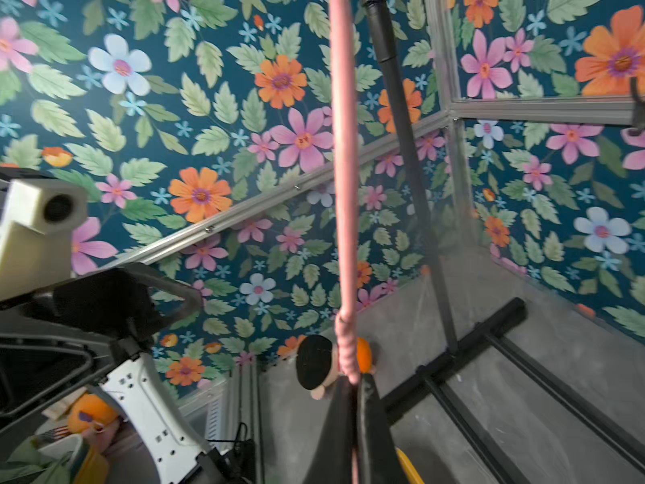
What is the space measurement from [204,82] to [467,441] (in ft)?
2.13

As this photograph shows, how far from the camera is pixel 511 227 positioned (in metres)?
0.66

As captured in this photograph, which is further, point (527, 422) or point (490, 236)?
point (490, 236)

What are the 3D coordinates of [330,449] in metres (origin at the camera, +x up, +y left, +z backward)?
(-0.050, -0.003, -0.071)

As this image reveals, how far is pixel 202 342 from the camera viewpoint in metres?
0.78

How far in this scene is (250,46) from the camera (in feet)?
1.78

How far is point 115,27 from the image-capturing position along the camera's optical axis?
496 millimetres

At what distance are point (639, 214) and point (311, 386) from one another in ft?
2.19

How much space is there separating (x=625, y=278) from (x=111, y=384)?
0.91 meters

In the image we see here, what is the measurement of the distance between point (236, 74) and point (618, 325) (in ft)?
2.94

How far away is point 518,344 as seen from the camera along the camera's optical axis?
1.775 feet

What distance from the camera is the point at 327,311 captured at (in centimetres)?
85.1

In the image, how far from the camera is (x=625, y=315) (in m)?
0.47

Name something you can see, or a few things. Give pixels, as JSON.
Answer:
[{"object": "bare pink wire hanger", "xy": [344, 167]}]

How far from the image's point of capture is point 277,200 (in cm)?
63.2

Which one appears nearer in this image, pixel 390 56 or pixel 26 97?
pixel 390 56

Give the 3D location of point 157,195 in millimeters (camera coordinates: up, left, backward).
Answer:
(93, 344, -607)

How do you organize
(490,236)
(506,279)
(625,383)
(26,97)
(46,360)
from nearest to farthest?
(46,360)
(625,383)
(26,97)
(506,279)
(490,236)
